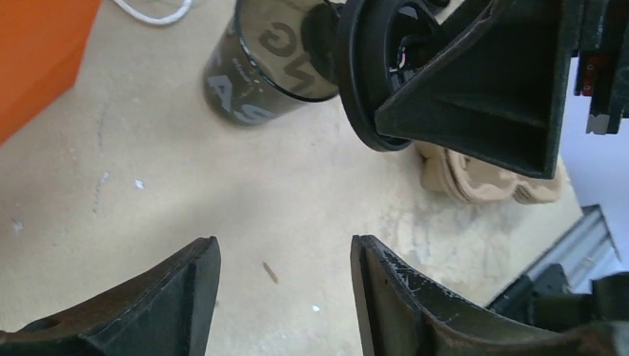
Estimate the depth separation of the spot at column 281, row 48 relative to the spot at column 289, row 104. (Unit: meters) 0.044
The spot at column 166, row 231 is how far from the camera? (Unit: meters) 0.274
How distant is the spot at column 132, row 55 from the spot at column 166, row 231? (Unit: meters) 0.127
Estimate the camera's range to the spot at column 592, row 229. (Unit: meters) 0.650
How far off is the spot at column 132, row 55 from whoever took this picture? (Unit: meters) 0.288
